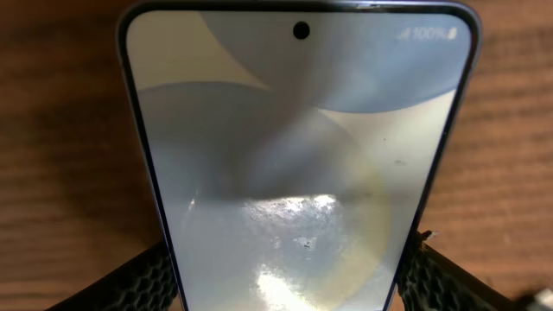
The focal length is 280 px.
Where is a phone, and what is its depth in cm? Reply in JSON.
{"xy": [296, 95], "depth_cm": 6.4}
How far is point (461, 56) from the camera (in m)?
0.061
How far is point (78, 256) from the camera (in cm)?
9.5
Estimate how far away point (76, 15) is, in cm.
6.0
